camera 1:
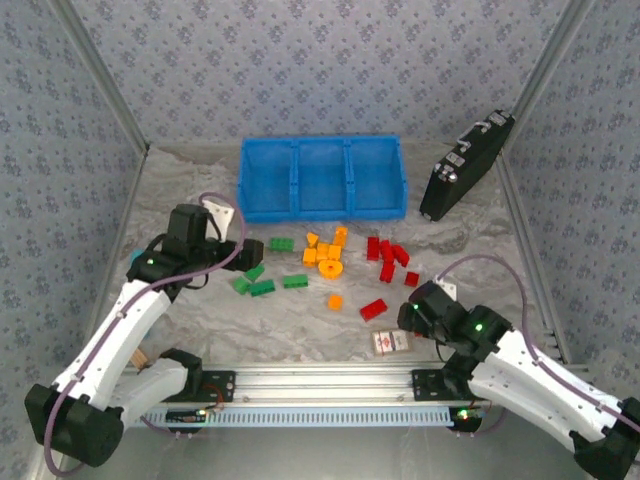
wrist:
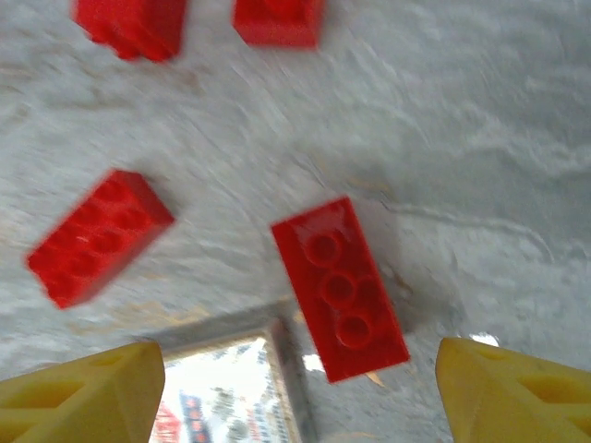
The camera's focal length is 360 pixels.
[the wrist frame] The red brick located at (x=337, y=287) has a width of 3.2 centimeters.
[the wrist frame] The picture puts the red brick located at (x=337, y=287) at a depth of 13.6 centimeters.
